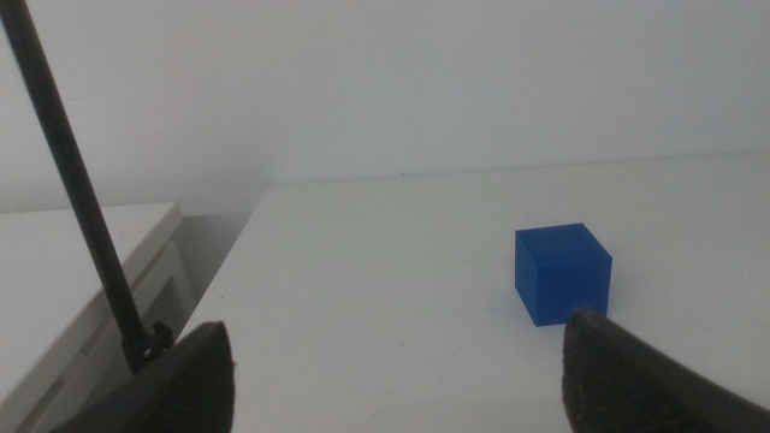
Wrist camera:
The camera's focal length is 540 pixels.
The gap between the jaw tips and the thin dark rod at (73,191) is about 16 inches.
